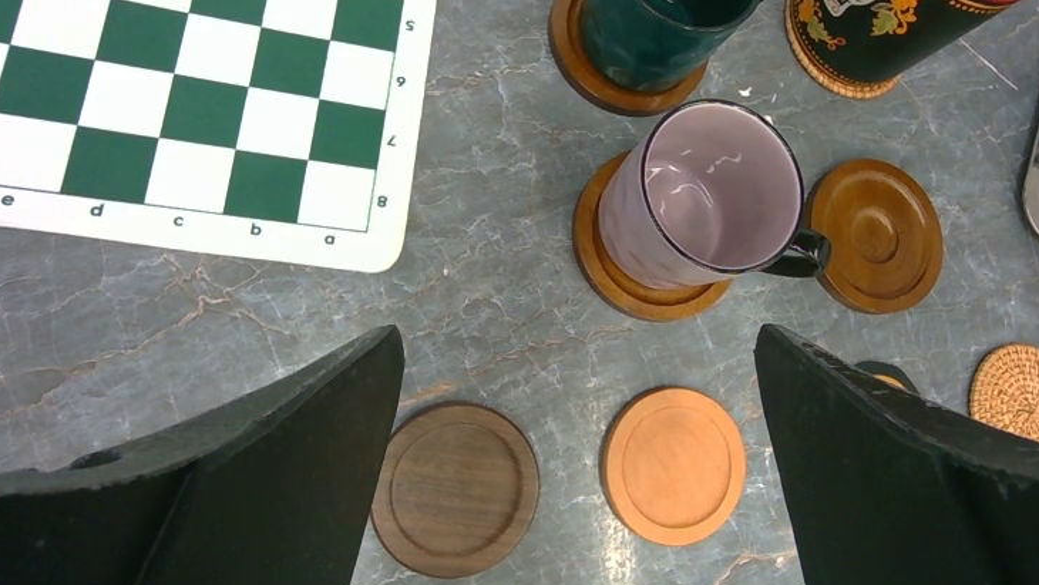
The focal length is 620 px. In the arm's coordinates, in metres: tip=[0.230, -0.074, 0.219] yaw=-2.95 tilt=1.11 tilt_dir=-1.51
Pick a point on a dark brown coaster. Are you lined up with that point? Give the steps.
Dark brown coaster: at (636, 104)
Going straight down, the gripper lands at: (486, 374)
Error right in the picture ≈ 0.089 m
Error up in the picture ≈ 0.169 m
Picture right, in the arm's axes = (cos(yaw), sin(yaw)) = (cos(-2.95), sin(-2.95)) = (-0.982, -0.190)
Picture up, in the arm's axes = (-sin(yaw), cos(yaw)) = (0.190, -0.982)
Move = error right × picture right + error up × picture up = 0.089 × (-0.982, -0.190) + 0.169 × (0.190, -0.982) = (-0.055, -0.183) m
Goal = tip + move = (0.230, -0.074) + (-0.055, -0.183) = (0.175, -0.257) m
Length of the move = √((-0.055)² + (-0.183)²) = 0.191 m
Lined up (within 0.02 m)? 0.191 ≥ 0.02, so no
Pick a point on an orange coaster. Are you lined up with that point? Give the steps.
Orange coaster: at (675, 461)
Going straight down, the gripper lands at: (486, 374)
Error right in the picture ≈ 0.112 m
Error up in the picture ≈ -0.050 m
Picture right, in the arm's axes = (cos(yaw), sin(yaw)) = (cos(-2.95), sin(-2.95)) = (-0.982, -0.190)
Picture up, in the arm's axes = (-sin(yaw), cos(yaw)) = (0.190, -0.982)
Move = error right × picture right + error up × picture up = 0.112 × (-0.982, -0.190) + (-0.050) × (0.190, -0.982) = (-0.119, 0.028) m
Goal = tip + move = (0.230, -0.074) + (-0.119, 0.028) = (0.111, -0.046) m
Length of the move = √((-0.119)² + 0.028²) = 0.122 m
Lined up (within 0.02 m)? 0.122 ≥ 0.02, so no
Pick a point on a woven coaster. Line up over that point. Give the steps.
Woven coaster: at (1022, 390)
Going straight down, the gripper lands at: (486, 374)
Error right in the picture ≈ 0.385 m
Error up in the picture ≈ -0.011 m
Picture right, in the arm's axes = (cos(yaw), sin(yaw)) = (cos(-2.95), sin(-2.95)) = (-0.982, -0.190)
Picture up, in the arm's axes = (-sin(yaw), cos(yaw)) = (0.190, -0.982)
Move = error right × picture right + error up × picture up = 0.385 × (-0.982, -0.190) + (-0.011) × (0.190, -0.982) = (-0.380, -0.062) m
Goal = tip + move = (0.230, -0.074) + (-0.380, -0.062) = (-0.150, -0.136) m
Length of the move = √((-0.380)² + (-0.062)²) = 0.385 m
Lined up before the move (within 0.02 m)? 0.385 ≥ 0.02, so no
